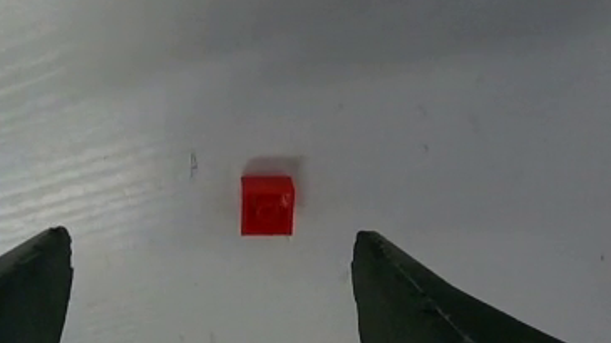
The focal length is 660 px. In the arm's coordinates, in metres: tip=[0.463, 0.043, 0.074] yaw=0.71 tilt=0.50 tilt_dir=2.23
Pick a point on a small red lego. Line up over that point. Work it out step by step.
Small red lego: at (265, 194)
Spot straight below the gripper: (212, 154)
Offset right in the picture ≈ 0.016 m
Offset up in the picture ≈ -0.010 m
Picture right, in the arm's axes = (cos(yaw), sin(yaw)) = (cos(0.71), sin(0.71)) = (0.758, 0.652)
Picture up, in the arm's axes = (-sin(yaw), cos(yaw)) = (-0.652, 0.758)
Move = offset right × picture right + offset up × picture up = 0.016 × (0.758, 0.652) + (-0.010) × (-0.652, 0.758) = (0.019, 0.003) m
Goal = tip + move = (0.463, 0.043) + (0.019, 0.003) = (0.482, 0.046) m
Distance to move = √(0.019² + 0.003²) = 0.019 m
Lined up before the move (within 0.02 m)? 0.019 < 0.02, so yes
